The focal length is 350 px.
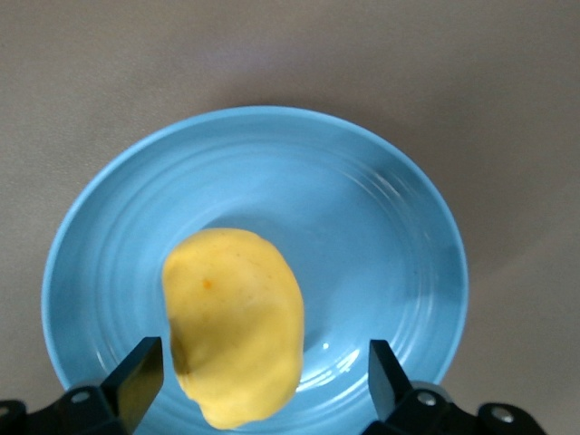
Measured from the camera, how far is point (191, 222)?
16.4 centimetres

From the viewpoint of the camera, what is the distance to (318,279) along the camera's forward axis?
0.180 metres

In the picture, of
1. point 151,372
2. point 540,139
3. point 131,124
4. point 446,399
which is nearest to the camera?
point 446,399

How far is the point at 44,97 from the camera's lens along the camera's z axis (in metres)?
0.152

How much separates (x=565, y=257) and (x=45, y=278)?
0.266 metres

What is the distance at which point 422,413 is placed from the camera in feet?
0.322

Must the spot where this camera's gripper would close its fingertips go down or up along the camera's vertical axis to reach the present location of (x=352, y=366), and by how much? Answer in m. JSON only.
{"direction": "down", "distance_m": 0.024}

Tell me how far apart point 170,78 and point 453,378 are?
0.757 ft

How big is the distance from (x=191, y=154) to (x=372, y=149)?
0.079m

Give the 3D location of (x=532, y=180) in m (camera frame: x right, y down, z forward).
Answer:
(0.128, -0.020, 0.185)

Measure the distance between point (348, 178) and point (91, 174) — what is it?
0.395 feet

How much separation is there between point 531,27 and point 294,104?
0.118 metres

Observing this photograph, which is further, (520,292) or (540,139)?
(520,292)

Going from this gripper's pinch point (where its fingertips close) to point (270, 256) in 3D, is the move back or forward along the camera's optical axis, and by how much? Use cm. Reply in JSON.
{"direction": "back", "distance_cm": 1.9}

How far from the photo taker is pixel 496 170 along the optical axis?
181 millimetres

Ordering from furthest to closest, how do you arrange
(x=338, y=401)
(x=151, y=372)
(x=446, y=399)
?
(x=338, y=401) → (x=151, y=372) → (x=446, y=399)

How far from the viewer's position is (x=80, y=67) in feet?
0.494

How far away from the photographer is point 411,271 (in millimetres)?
179

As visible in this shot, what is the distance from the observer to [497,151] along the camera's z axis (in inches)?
7.04

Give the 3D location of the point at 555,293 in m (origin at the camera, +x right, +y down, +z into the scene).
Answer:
(0.156, 0.044, 0.206)

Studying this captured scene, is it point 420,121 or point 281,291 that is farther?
point 420,121

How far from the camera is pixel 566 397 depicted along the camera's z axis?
0.750ft

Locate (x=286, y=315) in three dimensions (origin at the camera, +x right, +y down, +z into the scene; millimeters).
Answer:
(-2, 39, 141)

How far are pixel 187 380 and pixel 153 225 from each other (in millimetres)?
70

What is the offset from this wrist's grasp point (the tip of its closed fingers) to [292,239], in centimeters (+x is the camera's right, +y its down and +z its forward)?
(1.1, -5.0, 0.8)

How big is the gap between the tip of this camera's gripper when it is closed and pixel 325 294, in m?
0.040

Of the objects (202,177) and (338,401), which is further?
(338,401)
